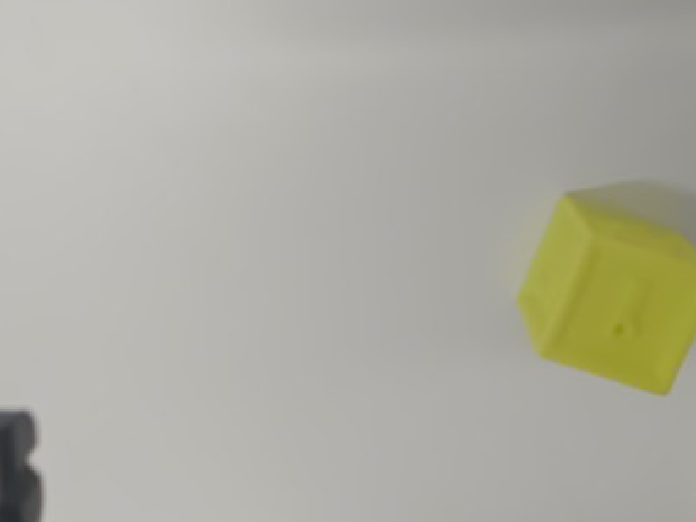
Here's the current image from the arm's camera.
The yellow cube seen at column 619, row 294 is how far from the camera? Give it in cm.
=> 32.3
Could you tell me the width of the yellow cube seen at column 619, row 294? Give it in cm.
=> 7.0
